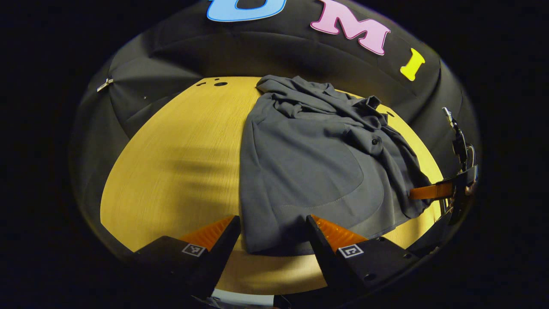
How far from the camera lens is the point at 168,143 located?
0.672 feet

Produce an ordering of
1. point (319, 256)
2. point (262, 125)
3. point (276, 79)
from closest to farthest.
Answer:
point (319, 256) < point (262, 125) < point (276, 79)

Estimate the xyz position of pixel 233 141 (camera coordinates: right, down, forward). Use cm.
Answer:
(-7.1, -3.2, 22.7)

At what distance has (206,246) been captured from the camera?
0.221 feet

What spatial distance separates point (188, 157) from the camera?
19.2 centimetres

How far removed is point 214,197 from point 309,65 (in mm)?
614

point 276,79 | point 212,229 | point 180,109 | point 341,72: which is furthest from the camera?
point 341,72

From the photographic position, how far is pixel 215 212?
144mm

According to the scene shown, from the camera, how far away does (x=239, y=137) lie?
0.24 meters

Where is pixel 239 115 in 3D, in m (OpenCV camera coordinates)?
(-0.077, -0.105, 0.283)

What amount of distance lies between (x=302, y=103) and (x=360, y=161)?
0.19m

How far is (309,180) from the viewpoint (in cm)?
18.5

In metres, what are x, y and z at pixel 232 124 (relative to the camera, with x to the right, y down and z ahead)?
(-0.084, -0.076, 0.260)

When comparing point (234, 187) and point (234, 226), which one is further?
point (234, 187)

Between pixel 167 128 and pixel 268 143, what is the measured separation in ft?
0.77

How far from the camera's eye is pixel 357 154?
22.7cm

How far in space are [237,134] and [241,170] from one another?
0.09 meters

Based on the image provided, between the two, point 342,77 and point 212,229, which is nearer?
point 212,229

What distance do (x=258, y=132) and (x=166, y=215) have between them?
8.38 inches

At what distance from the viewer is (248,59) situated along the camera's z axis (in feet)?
1.39

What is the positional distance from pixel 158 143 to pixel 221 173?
168mm

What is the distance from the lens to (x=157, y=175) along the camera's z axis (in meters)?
0.16

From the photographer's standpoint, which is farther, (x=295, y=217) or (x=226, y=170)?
(x=226, y=170)
